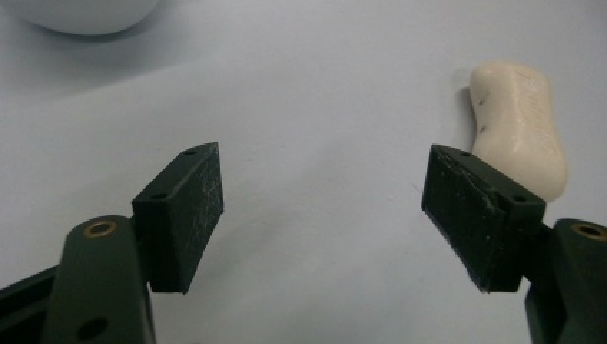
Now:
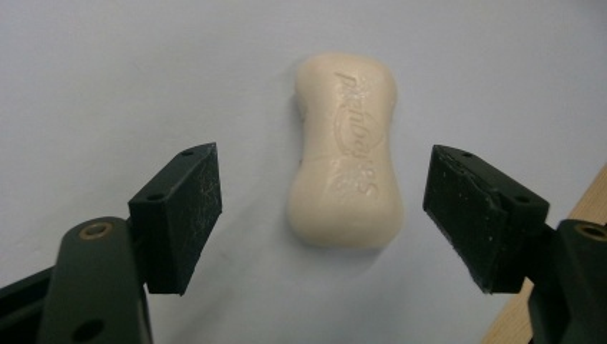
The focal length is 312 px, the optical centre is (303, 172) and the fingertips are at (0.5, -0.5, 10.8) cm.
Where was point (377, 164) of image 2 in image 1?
[552, 135]
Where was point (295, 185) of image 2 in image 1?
[484, 141]
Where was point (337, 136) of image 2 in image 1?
[522, 110]
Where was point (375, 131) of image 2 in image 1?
[547, 113]
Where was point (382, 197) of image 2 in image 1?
[560, 156]
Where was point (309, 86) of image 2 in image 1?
[493, 77]
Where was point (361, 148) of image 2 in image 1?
[540, 122]
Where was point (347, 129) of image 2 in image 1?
[528, 108]
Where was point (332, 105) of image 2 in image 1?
[516, 90]
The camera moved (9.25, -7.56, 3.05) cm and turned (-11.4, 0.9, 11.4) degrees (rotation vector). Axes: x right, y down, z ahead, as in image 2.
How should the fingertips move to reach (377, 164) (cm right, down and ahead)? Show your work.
In image 1: (552, 135)
Lens distortion: small
Without the rotation = (552, 135) rotated by (11.4, -0.9, -11.4) degrees = (540, 19)
Parallax in x = 540 - 377 = 163 px
Pixels from centre = 540 - 303 = 237 px
Depth = (focal length * move right - pixels from centre * move ahead) / parallax = (312 * 9.25 - 237 * 3.05) / 163 = (2886 - 722.85) / 163 = 2163.15 / 163 = 13.3 cm
Right of the camera = (x - centre x) * depth / focal length = (377 - 303) * 13.3 / 312 = 3.2 cm
Down from the camera = (y - centre y) * depth / focal length = (164 - 172) * 13.3 / 312 = -0.3 cm
From the fingertips = (right, down, depth) - fingertips = (3.2, -0.3, 13.3) - (0.5, -0.5, 10.8) = (2.7, 0.2, 2.5) cm
Is that point where the fingertips would close? no
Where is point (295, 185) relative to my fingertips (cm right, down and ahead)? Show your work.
In image 1: (484, 141)
Lens distortion: small
Without the rotation = (484, 141) rotated by (11.4, -0.9, -11.4) degrees = (470, 40)
Parallax in x = 470 - 295 = 175 px
Pixels from centre = 470 - 303 = 167 px
Depth = (focal length * move right - pixels from centre * move ahead) / parallax = (312 * 9.25 - 167 * 3.05) / 175 = (2886 - 509.35) / 175 = 2376.65 / 175 = 13.6 cm
Right of the camera = (x - centre x) * depth / focal length = (295 - 303) * 13.6 / 312 = -0.3 cm
Down from the camera = (y - centre y) * depth / focal length = (185 - 172) * 13.6 / 312 = 0.6 cm
From the fingertips = (right, down, depth) - fingertips = (-0.3, 0.6, 13.6) - (0.5, -0.5, 10.8) = (-0.8, 1.1, 2.8) cm
Is that point where the fingertips would close? no
